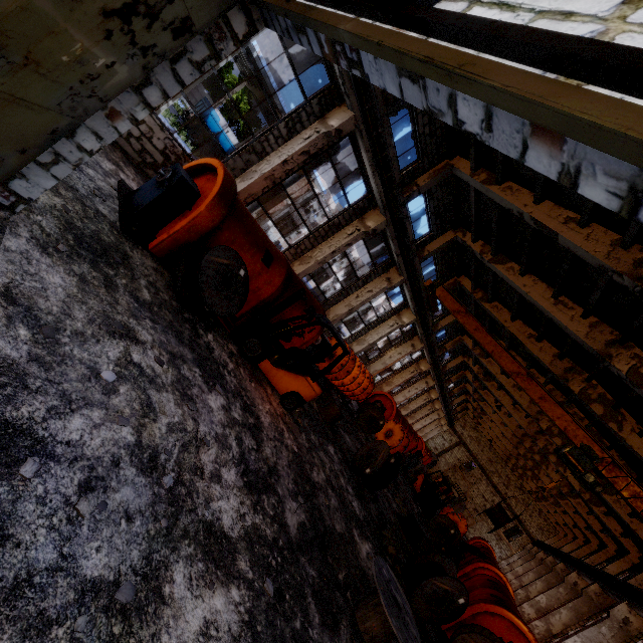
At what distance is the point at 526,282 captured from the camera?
1466 cm

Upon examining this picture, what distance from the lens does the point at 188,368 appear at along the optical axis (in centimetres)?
569

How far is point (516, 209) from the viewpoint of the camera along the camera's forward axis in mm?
11742

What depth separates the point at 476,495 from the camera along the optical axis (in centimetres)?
4466

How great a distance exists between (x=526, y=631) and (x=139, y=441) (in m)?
12.0

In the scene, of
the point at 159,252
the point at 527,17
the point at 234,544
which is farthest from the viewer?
the point at 159,252

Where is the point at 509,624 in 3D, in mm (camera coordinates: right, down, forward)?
(5507, 8855, 9398)

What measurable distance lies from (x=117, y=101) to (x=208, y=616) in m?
5.77

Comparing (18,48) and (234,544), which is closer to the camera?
(18,48)

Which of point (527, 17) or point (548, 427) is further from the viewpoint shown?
point (548, 427)

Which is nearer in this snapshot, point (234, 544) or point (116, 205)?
point (234, 544)

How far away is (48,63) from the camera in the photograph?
2596 mm

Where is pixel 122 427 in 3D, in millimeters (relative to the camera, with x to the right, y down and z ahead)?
(-2284, 1214, 3682)

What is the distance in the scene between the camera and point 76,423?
3.22 m

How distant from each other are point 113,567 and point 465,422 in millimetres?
54074

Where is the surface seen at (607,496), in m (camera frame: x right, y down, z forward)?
(17.88, 10.97, 20.11)

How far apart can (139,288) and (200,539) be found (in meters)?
4.21

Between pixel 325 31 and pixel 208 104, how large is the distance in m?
32.9

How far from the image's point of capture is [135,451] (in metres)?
3.69

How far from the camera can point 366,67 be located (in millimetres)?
2186

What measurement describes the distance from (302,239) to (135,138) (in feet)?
22.5

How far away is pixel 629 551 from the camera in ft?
71.3

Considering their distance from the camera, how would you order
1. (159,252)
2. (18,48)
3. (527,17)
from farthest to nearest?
1. (159,252)
2. (18,48)
3. (527,17)
